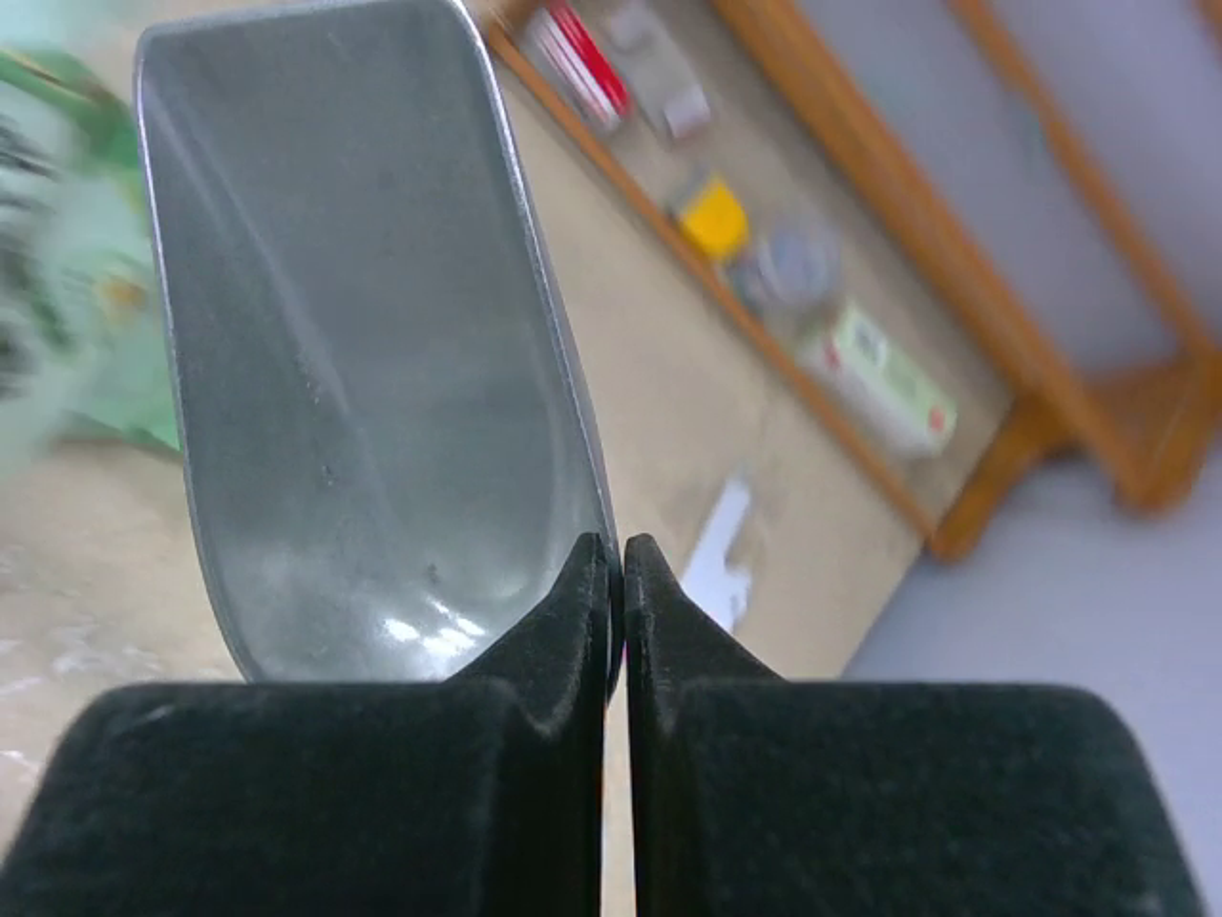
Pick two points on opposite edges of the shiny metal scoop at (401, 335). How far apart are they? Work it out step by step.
Physical size ~ 6.8 cm
Endpoints: (176, 373), (560, 309)
Apparent size = sqrt((560 - 176)**2 + (373 - 309)**2) = 389 px
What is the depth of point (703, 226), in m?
0.50
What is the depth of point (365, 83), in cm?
11.2
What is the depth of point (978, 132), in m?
0.45
